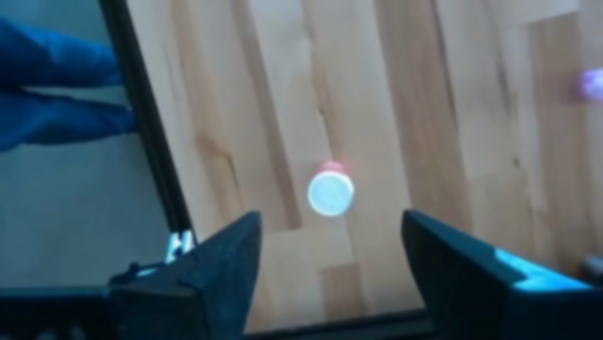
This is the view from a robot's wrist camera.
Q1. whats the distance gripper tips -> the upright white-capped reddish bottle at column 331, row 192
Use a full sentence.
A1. The gap from the gripper tips to the upright white-capped reddish bottle at column 331, row 192 is around 0.073 m.

